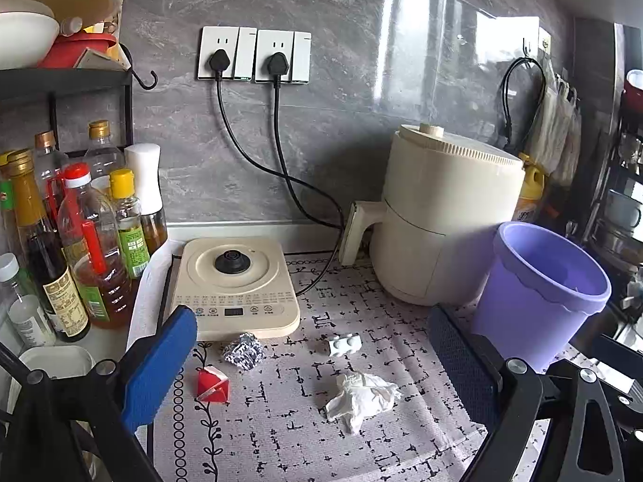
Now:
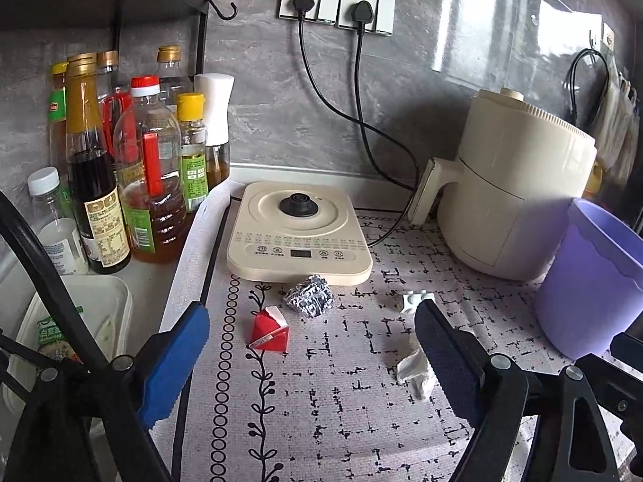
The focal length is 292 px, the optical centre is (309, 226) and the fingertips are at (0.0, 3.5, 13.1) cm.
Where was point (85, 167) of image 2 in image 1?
[38, 255]
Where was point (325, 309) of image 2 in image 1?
[256, 362]
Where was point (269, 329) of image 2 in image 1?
[211, 384]
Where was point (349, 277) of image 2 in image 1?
[279, 329]
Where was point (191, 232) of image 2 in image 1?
[137, 300]
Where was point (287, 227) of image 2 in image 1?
[221, 286]
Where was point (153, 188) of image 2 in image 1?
[98, 268]
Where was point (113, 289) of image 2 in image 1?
[78, 358]
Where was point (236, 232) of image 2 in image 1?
[177, 295]
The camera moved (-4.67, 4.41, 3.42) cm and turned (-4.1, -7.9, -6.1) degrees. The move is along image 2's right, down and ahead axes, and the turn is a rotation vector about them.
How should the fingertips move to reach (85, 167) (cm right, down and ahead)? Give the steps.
In image 1: (38, 255)
Lens distortion: too large to triangulate
Estimated depth ≈ 22.9 cm
Right of the camera ≈ -22.9 cm
Down from the camera ≈ -6.0 cm
Offset = (right, down, depth) − fingertips = (-22.9, -6.0, 22.9) − (0.0, 3.5, 13.1) = (-22.9, -9.5, 9.8) cm
Between the fingers? no
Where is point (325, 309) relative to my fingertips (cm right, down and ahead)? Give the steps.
In image 1: (256, 362)
Lens distortion: too large to triangulate
Estimated depth ≈ 27.6 cm
Right of the camera ≈ 1.5 cm
Down from the camera ≈ 8.1 cm
Offset = (right, down, depth) − fingertips = (1.5, 8.1, 27.6) − (0.0, 3.5, 13.1) = (1.5, 4.6, 14.5) cm
Between the fingers? no
